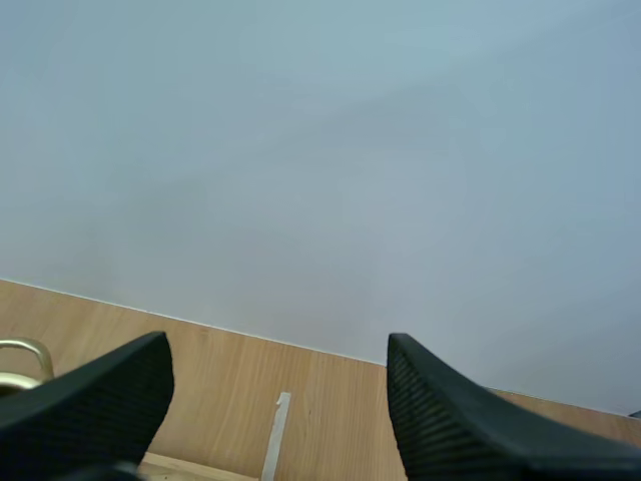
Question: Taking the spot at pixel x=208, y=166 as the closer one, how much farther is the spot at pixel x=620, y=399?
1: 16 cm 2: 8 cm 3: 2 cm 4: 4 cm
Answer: 1

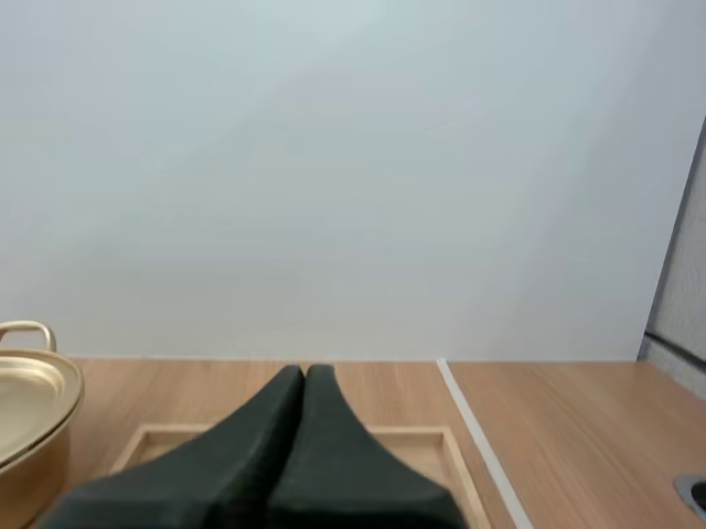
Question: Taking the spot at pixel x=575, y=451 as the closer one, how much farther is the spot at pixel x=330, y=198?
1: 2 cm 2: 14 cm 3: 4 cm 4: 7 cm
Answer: 4

